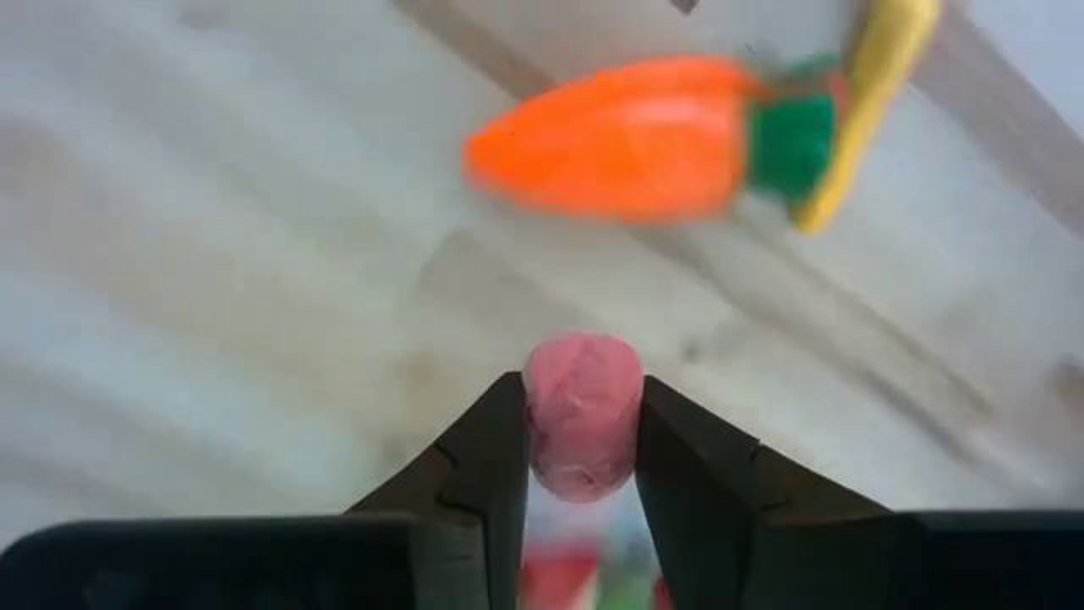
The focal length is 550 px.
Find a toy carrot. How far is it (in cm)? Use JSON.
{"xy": [637, 146], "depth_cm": 13.8}
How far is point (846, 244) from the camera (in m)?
0.168
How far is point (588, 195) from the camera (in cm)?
14.8
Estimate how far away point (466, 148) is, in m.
0.156
